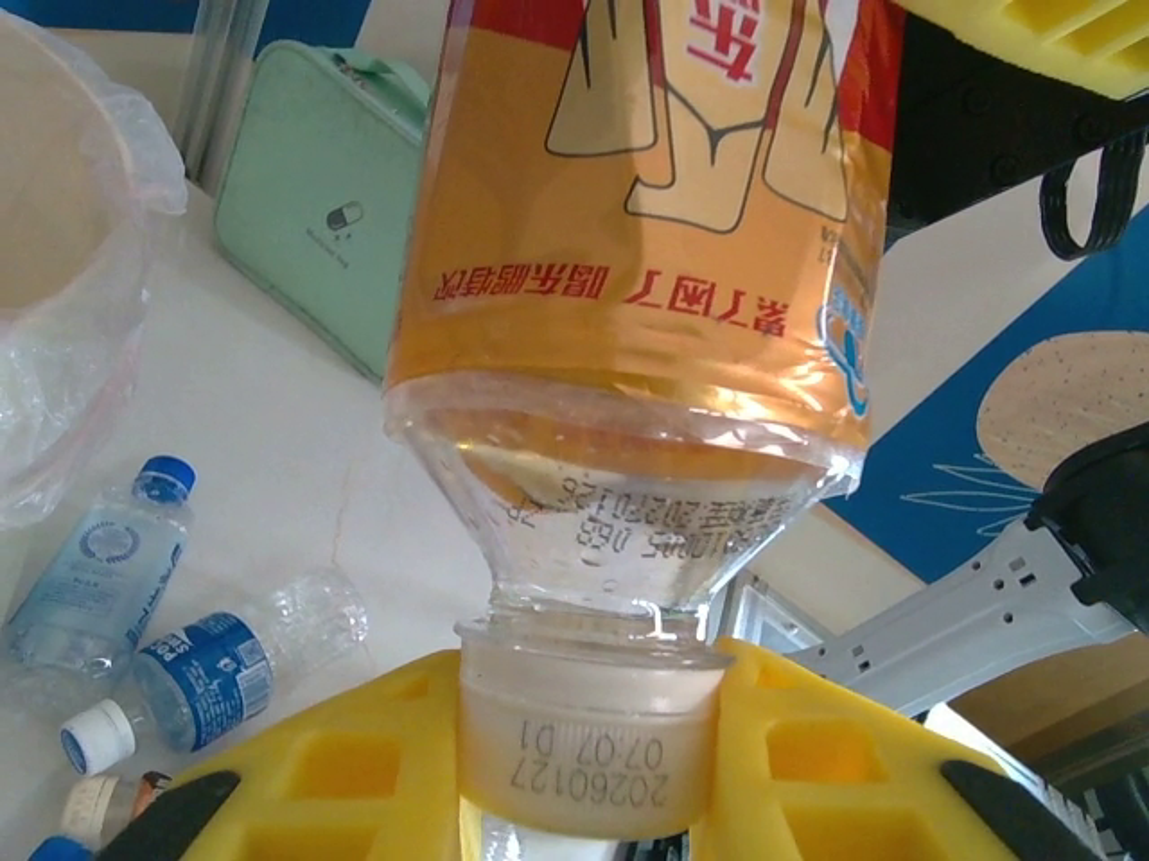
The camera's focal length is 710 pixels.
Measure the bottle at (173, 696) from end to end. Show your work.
Actual size ≈ 20.0 cm
Opposite edges: (71, 758), (354, 589)
Apparent size = √((354 − 71)² + (758 − 589)²) = 330 px
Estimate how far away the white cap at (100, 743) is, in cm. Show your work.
Actual size ≈ 2.9 cm
Opposite edges: (84, 713), (112, 765)
Apparent size = √((112 − 84)² + (765 − 713)²) = 59 px
Depth = focal length × actual size / apparent size = 710 × 2.9 / 59 = 34.9 cm
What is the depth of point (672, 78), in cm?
7.2
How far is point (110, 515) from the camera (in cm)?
40.7
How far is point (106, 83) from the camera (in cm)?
25.9
